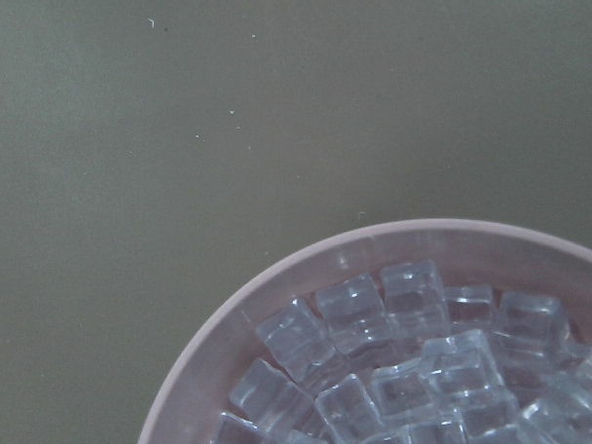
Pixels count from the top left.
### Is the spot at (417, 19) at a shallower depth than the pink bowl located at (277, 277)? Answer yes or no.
No

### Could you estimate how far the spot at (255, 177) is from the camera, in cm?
25.6 centimeters

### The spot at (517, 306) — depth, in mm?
169 millimeters

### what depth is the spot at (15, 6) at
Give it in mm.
307 millimeters

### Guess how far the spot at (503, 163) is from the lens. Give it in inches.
9.2 inches

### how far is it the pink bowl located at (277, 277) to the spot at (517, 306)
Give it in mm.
91 millimeters

